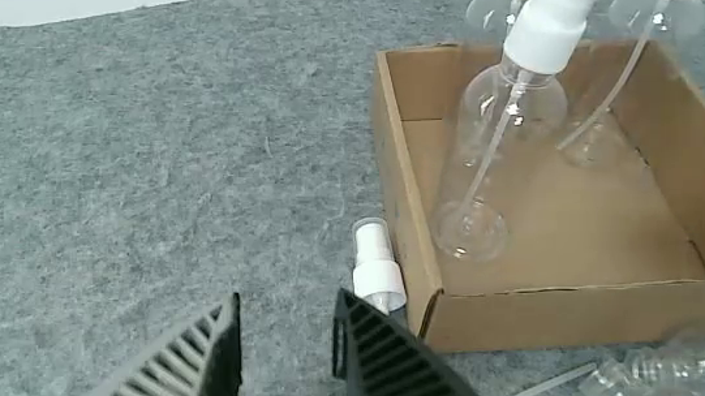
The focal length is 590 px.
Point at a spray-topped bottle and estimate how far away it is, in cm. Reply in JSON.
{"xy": [661, 8], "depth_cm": 27.1}
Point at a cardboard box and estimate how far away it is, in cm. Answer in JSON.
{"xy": [611, 258], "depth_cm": 29.2}
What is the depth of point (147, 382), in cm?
9.8
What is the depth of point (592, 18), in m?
0.437
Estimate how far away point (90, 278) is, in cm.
29.3
